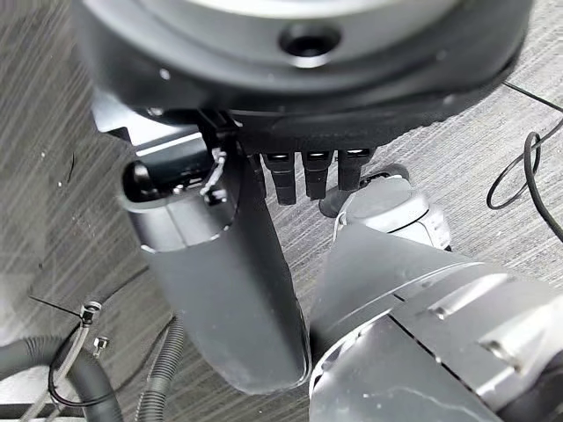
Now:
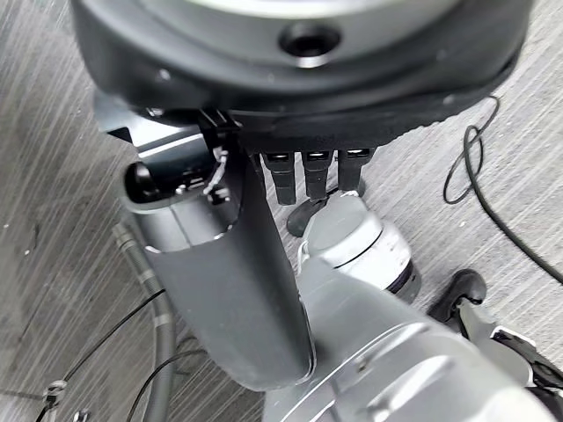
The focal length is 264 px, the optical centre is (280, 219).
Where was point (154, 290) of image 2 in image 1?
hidden
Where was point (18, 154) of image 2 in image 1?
[66, 85]
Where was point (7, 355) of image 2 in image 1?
[25, 279]
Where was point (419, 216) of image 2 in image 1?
[456, 218]
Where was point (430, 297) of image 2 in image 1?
hidden
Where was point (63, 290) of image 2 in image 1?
[90, 227]
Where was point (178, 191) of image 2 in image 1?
on the gripper
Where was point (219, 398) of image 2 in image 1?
hidden
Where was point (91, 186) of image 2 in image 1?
hidden
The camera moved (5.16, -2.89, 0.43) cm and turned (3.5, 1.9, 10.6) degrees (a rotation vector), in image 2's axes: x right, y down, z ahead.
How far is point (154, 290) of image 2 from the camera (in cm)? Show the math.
Match in image 1: hidden, so can't triangulate
Depth by eye ~ 63.6 cm
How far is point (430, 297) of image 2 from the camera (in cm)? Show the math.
Match in image 1: hidden, so can't triangulate
Depth by eye ~ 60.3 cm
